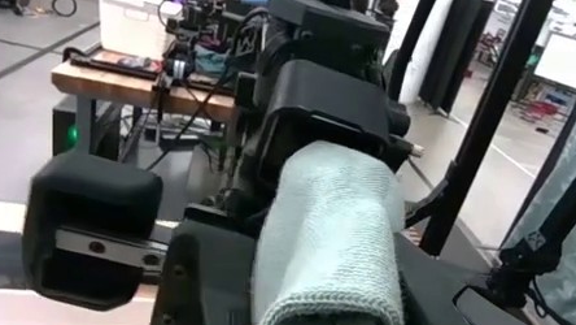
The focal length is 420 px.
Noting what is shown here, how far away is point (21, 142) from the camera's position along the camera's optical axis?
2.743 m

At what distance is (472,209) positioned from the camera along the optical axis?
3.271 m

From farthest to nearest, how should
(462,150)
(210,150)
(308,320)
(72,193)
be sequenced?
(210,150)
(462,150)
(72,193)
(308,320)

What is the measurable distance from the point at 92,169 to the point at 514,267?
0.878 metres

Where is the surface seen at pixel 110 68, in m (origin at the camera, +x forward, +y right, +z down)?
(1.759, -0.685, -0.366)

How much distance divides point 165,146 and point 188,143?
0.147 meters

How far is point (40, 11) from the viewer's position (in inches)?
199.80

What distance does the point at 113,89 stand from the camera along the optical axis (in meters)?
1.647

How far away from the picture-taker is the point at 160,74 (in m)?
1.745

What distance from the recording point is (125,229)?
0.192 meters

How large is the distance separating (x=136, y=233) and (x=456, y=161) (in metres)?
0.652

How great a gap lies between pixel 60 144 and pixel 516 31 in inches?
83.77

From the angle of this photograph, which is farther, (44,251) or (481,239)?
(481,239)

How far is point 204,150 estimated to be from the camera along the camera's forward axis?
2738 mm

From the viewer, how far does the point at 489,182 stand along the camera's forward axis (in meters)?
3.696

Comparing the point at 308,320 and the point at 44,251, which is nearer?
the point at 308,320

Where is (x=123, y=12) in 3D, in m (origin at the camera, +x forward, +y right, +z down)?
(1.884, -0.678, -0.625)

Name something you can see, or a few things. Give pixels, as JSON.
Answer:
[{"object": "pale grey-green knitted cloth", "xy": [331, 241]}]
